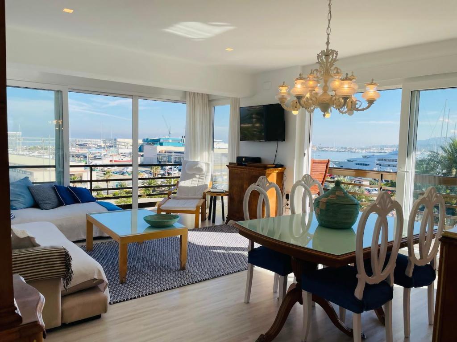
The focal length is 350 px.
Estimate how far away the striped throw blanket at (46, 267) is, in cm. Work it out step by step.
Edges: (12, 266), (72, 267)
Real span: about 39.3 cm
Apparent span = sqrt((72 - 12)^2 + (267 - 266)^2) = 60 px
Distance = focal length * real span / apparent span = 350 * 39.3 / 60 = 229.2 cm
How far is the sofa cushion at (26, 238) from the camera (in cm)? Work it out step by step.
Edges: (11, 244), (40, 245)
Real span: about 19.9 cm
Apparent span = sqrt((40 - 11)^2 + (245 - 244)^2) = 29 px
Distance = focal length * real span / apparent span = 350 * 19.9 / 29 = 240.2 cm
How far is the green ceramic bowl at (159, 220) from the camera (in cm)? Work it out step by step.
Edges: (143, 219), (178, 219)
Real span: about 38.5 cm
Apparent span = 178 - 143 = 35 px
Distance = focal length * real span / apparent span = 350 * 38.5 / 35 = 385.0 cm
